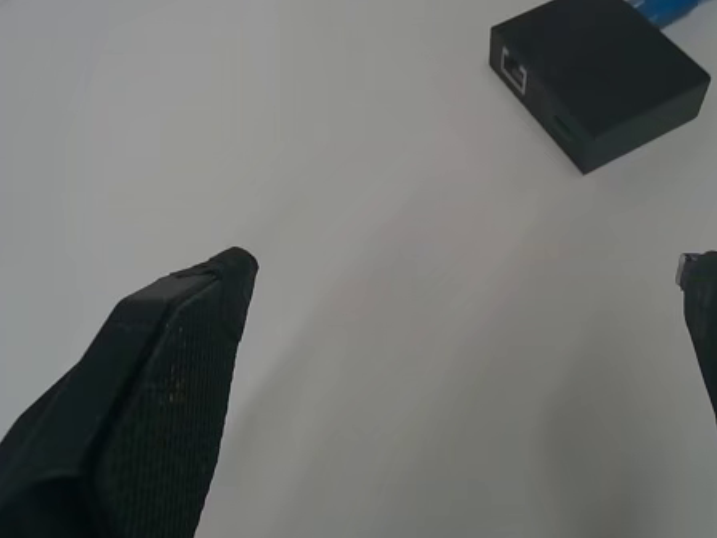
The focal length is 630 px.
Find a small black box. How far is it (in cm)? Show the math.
Location: (605, 82)
Endpoints: (543, 5), (656, 136)
Size in pixels = sqrt((656 - 543)^2 + (136 - 5)^2) = 173 px
Actual size: about 5.6 cm
Distance from the camera = focal length * actual size / size in pixels = 630 * 5.6 / 173 = 20.4 cm
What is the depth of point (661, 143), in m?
0.199
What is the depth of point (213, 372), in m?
0.085
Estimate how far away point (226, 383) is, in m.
0.091
